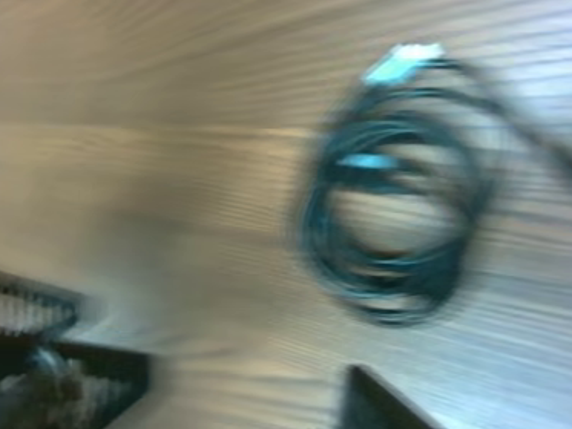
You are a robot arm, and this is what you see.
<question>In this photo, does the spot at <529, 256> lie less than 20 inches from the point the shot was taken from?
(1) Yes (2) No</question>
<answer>1</answer>
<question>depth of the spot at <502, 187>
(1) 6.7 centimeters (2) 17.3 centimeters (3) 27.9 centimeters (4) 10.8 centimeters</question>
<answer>3</answer>
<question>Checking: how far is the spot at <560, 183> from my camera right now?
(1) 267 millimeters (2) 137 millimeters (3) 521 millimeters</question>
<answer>1</answer>
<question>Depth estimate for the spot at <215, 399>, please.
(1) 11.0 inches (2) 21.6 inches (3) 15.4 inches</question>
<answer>3</answer>
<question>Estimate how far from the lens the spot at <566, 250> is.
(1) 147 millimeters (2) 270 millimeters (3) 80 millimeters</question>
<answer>2</answer>
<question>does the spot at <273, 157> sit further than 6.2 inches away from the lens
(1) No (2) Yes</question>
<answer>2</answer>
